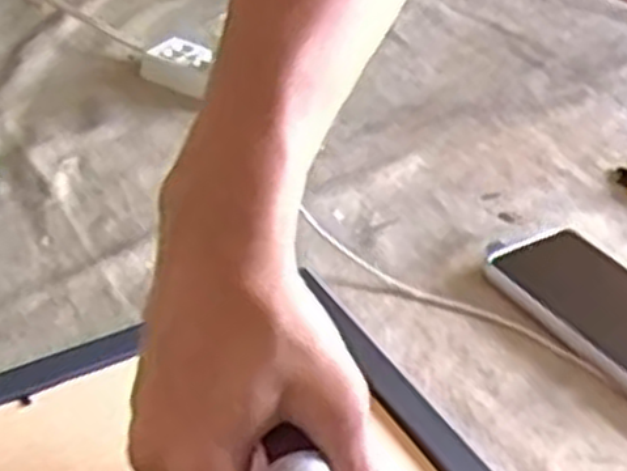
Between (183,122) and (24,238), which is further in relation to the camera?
(183,122)

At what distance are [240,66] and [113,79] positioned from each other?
19.65 inches

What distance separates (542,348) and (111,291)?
0.258 meters

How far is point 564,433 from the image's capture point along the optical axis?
1.756ft

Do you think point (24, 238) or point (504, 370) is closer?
point (504, 370)

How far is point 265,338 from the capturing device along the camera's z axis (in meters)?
0.336

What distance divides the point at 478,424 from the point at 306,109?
25.0 cm

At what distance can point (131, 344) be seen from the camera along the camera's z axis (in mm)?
555

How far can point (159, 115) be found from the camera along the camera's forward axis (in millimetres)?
780

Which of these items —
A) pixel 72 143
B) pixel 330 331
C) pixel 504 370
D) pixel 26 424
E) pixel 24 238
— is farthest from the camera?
pixel 72 143

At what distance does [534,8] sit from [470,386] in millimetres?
523

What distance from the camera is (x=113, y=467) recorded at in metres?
0.486

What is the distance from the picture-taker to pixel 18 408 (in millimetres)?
516

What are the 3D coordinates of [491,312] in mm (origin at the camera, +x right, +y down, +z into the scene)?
(107, 46, 613)

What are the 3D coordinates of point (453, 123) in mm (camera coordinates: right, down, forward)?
(108, -87, 784)

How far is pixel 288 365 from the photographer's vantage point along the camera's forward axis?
1.094 feet

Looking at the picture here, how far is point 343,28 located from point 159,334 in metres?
0.126

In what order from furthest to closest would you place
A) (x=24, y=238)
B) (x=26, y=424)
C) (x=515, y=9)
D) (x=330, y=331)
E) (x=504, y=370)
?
1. (x=515, y=9)
2. (x=24, y=238)
3. (x=504, y=370)
4. (x=26, y=424)
5. (x=330, y=331)

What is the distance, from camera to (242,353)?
13.18 inches

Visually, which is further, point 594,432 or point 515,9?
point 515,9

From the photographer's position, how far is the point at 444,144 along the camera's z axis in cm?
75.6

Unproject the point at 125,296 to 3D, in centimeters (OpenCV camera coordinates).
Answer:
(-11.6, 3.7, 61.4)
